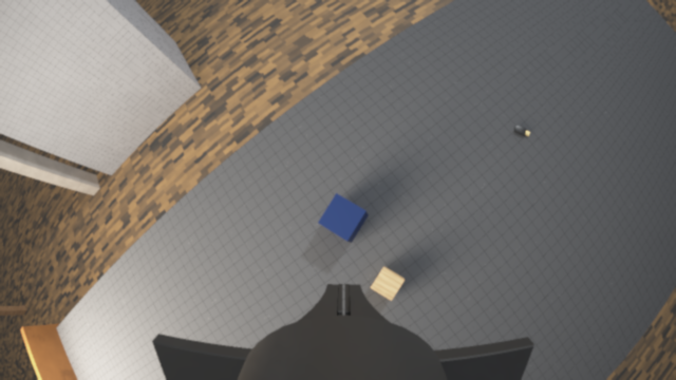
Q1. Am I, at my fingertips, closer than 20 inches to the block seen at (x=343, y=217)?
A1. Yes.

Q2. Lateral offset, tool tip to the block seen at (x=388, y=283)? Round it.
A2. About 6 centimetres right.

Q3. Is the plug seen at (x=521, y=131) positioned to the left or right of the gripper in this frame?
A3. Right!

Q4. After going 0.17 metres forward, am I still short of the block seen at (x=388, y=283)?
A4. Yes.

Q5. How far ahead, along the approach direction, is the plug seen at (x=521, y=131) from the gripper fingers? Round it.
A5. The plug seen at (x=521, y=131): 30 centimetres.

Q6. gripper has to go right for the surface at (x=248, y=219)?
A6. No.

